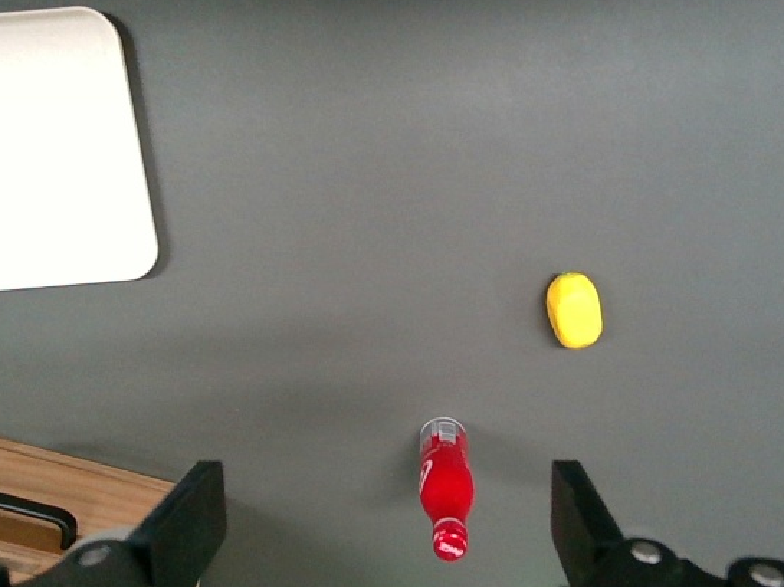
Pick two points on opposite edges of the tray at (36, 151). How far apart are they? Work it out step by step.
Actual size ~ 27.2 cm
Opposite edges: (37, 11), (59, 285)
Apparent size = sqrt((59 - 37)**2 + (285 - 11)**2) = 275 px
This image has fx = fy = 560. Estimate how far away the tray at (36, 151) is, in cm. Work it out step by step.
Depth = focal length * actual size / apparent size = 560 * 27.2 / 275 = 55.4 cm
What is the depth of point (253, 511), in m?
0.647
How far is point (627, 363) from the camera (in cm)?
61.7
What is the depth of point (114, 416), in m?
0.620
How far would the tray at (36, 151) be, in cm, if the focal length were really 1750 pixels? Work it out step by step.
Depth = focal length * actual size / apparent size = 1750 * 27.2 / 275 = 173.1 cm
